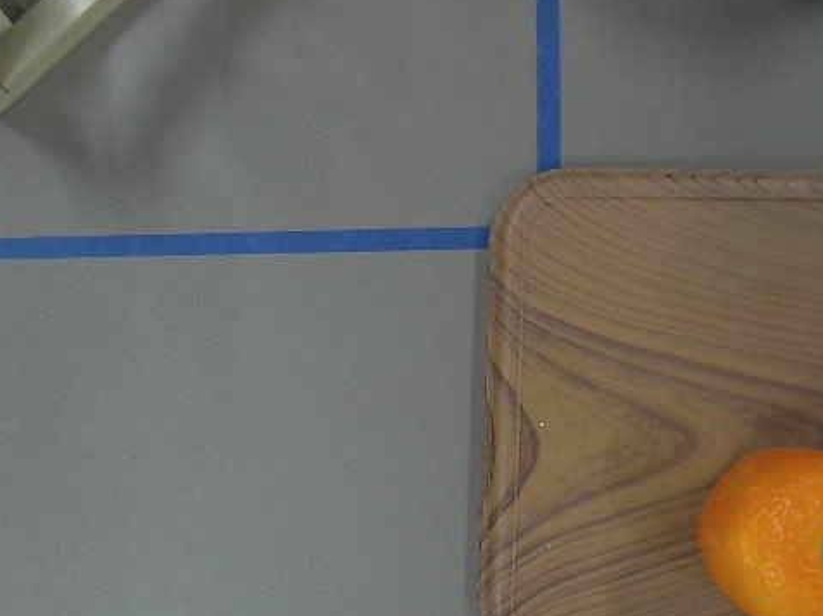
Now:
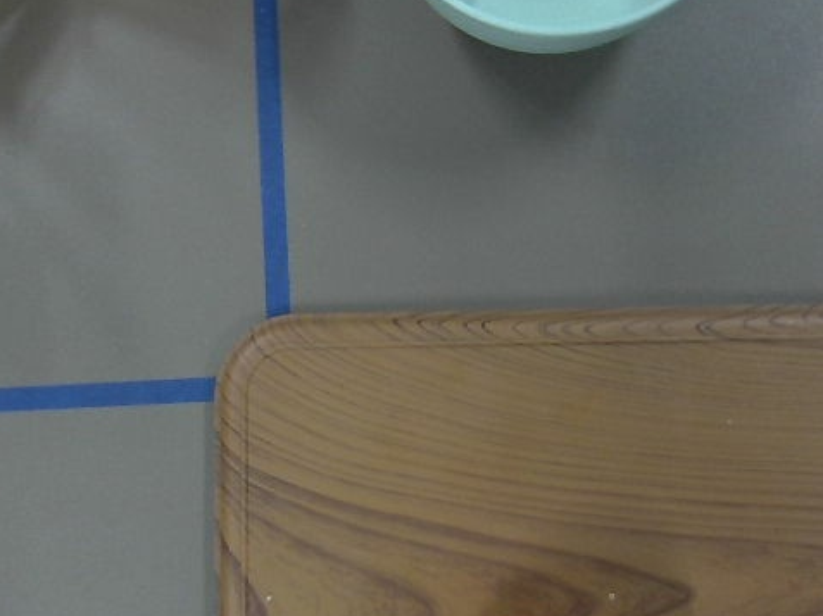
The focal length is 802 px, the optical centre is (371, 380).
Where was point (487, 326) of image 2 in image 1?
[759, 182]
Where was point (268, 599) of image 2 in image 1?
[540, 425]
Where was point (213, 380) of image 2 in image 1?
[486, 229]
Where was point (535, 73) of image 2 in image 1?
out of view
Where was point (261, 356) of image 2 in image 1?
[541, 203]
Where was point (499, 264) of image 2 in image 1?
[766, 125]
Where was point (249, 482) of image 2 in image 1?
[525, 320]
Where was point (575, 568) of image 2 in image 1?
out of view
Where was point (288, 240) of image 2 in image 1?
[564, 98]
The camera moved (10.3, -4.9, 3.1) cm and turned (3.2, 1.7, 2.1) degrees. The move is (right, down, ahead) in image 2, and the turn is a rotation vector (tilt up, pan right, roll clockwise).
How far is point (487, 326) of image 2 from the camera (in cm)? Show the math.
Same point in image 1: (759, 182)
Lens distortion: small
Corrected for the turn = (759, 182) rotated by (-3.2, -1.7, -2.1) degrees = (719, 218)
Disparity in x = 719 - 487 = 232 px
Pixels from centre = 719 - 371 = 348 px
Depth = (focal length × move right - pixels from centre × move ahead) / disparity = (802 × 10.3 - 348 × 3.1) / 232 = (8260.6 - 1078.8) / 232 = 7181.8 / 232 = 31.0 cm
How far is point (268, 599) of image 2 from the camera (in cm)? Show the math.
Same point in image 1: (540, 425)
Lens distortion: small
Corrected for the turn = (540, 425) rotated by (-3.2, -1.7, -2.1) degrees = (518, 464)
Disparity in x = 518 - 268 = 250 px
Pixels from centre = 518 - 371 = 147 px
Depth = (focal length × move right - pixels from centre × move ahead) / disparity = (802 × 10.3 - 147 × 3.1) / 250 = (8260.6 - 455.7) / 250 = 7804.9 / 250 = 31.2 cm
